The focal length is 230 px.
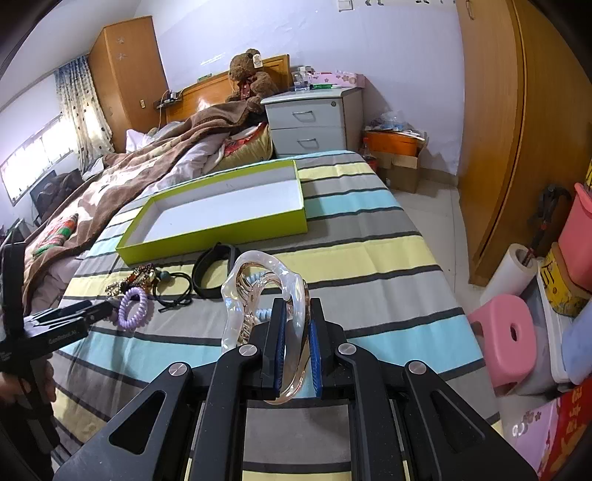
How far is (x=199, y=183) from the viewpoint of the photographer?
14.35 inches

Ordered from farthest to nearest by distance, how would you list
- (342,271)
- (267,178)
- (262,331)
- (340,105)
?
(340,105) > (267,178) > (342,271) > (262,331)

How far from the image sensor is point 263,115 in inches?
42.36

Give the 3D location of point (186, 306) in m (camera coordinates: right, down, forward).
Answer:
(-0.111, 0.060, 0.212)

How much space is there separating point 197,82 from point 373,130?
5.205 ft

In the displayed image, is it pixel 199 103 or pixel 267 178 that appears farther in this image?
pixel 199 103

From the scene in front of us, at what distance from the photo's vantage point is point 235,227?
0.248 meters

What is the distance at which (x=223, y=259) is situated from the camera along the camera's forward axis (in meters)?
0.253

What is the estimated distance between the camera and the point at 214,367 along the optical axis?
6.9 cm

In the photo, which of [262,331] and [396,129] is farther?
[396,129]

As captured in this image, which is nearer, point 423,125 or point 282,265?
point 282,265

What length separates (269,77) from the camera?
1015mm

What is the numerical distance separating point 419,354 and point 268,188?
31.4 centimetres

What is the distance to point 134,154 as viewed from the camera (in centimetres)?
122.6

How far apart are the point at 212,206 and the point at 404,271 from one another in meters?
0.294

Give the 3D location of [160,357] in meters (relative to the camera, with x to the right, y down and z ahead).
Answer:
(-0.126, 0.103, 0.170)

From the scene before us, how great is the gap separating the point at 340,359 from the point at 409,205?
1200 mm

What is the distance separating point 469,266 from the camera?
0.723m

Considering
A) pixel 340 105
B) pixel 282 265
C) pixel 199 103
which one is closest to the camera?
pixel 282 265

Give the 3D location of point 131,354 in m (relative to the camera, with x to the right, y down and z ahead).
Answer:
(-0.169, 0.109, 0.172)

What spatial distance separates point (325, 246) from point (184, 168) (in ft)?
2.339

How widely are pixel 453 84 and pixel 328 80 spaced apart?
2.411 ft

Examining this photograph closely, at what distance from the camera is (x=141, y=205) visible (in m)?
0.438
